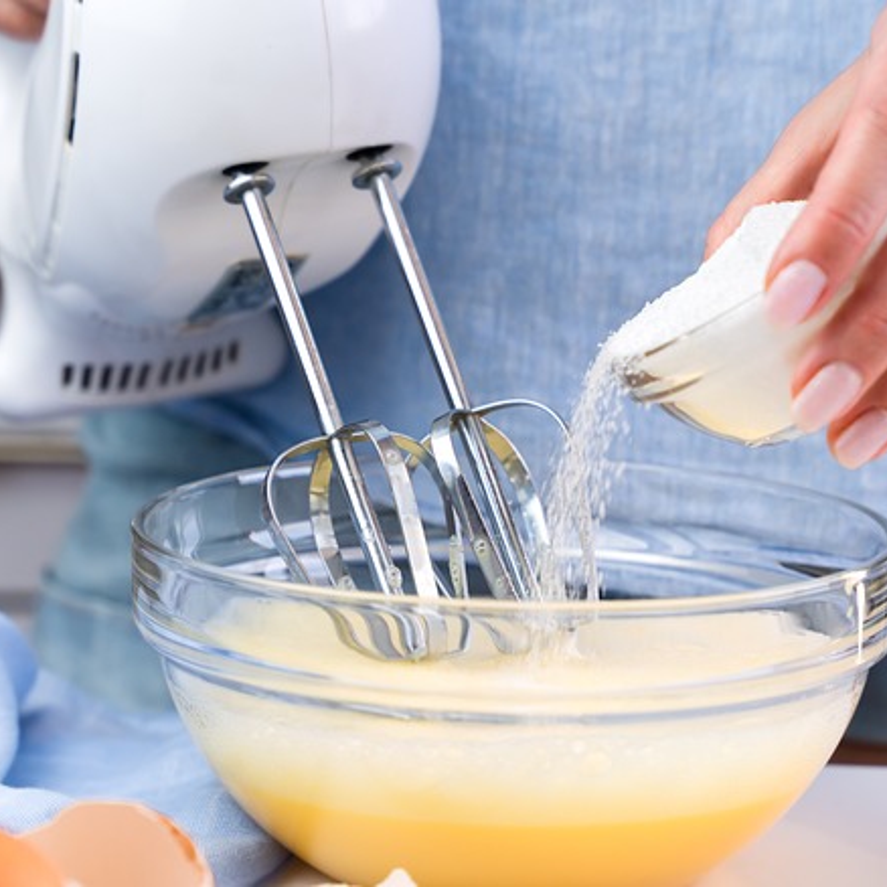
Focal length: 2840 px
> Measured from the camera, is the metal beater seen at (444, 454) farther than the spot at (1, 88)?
no
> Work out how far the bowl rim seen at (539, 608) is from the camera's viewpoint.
about 28.3 inches
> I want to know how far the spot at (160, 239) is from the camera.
about 34.6 inches
